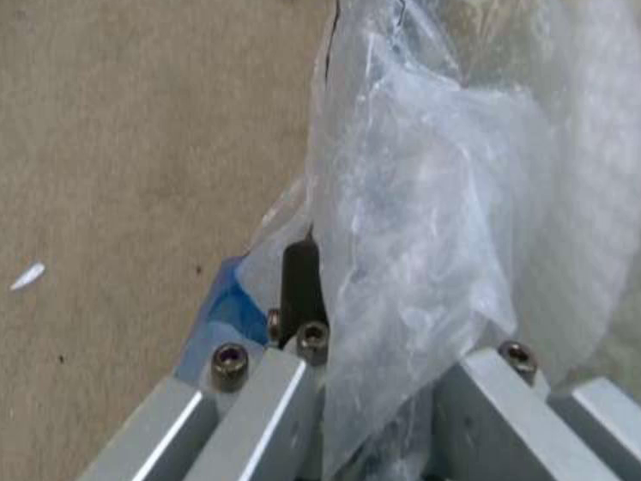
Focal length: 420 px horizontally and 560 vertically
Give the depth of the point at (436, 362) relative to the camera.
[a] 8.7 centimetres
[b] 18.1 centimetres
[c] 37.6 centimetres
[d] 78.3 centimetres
[a]
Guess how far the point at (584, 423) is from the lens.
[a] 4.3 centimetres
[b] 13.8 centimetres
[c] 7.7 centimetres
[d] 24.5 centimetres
[c]
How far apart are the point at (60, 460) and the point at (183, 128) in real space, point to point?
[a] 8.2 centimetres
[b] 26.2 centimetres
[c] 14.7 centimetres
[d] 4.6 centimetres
[b]
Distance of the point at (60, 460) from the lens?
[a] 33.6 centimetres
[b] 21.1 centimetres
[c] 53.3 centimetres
[a]
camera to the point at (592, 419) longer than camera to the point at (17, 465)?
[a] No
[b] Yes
[a]
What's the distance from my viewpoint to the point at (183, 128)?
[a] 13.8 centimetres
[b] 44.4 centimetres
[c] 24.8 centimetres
[b]
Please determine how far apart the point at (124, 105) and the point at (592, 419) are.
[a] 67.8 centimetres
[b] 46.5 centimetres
[b]
